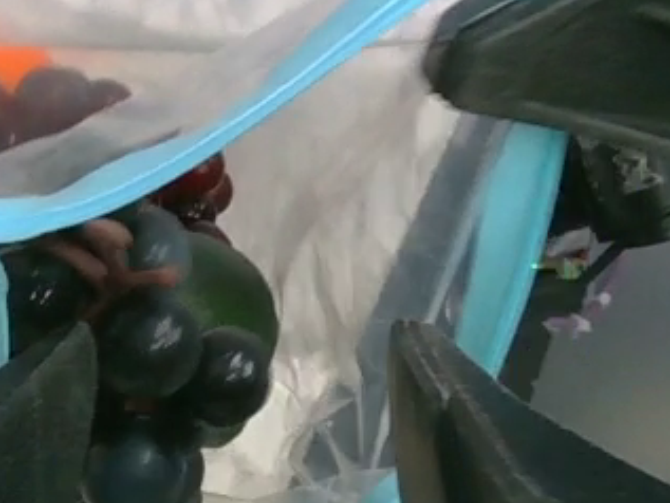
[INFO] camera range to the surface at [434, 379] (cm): 11.7
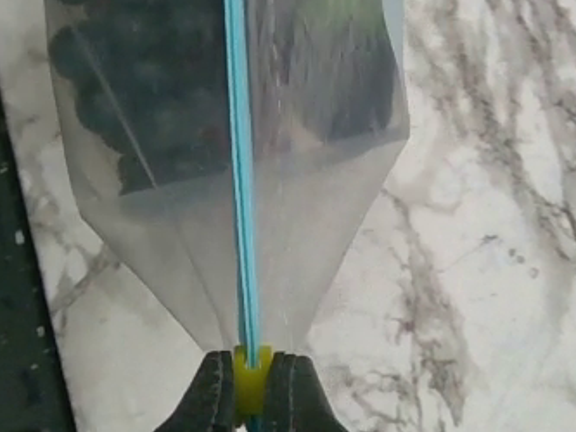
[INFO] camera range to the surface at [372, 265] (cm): 42.0
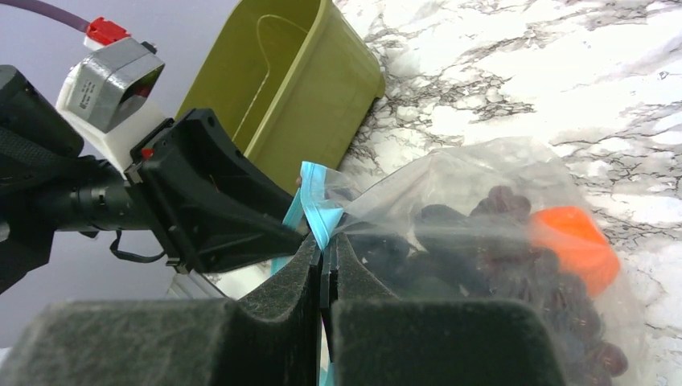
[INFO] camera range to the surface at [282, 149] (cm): 42.4
